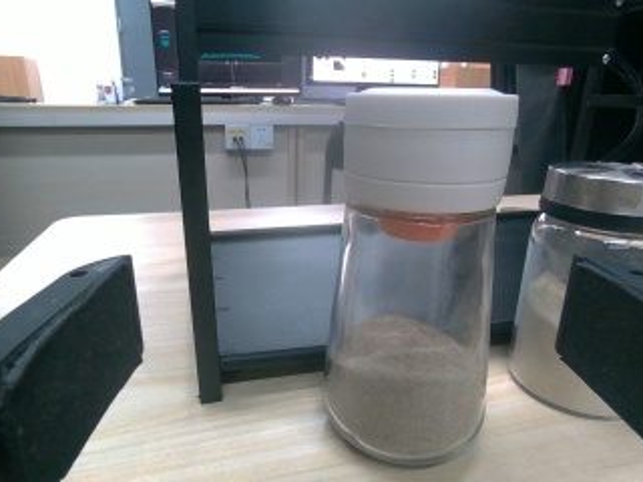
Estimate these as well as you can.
Q: Is the point at (310, 288) less than 0.6 m away from where the picture was taken? True or false?
A: true
Q: Is the point at (519, 348) less than 0.2 m away from where the picture was taken? True or false?
A: false
Q: Is the point at (129, 127) less than 0.8 m away from where the picture was taken? True or false?
A: false
Q: Is the point at (222, 211) less than 0.3 m away from where the picture was taken? True or false?
A: false
Q: Is the point at (79, 91) less than 2 m away from where the picture was taken? True or false?
A: false
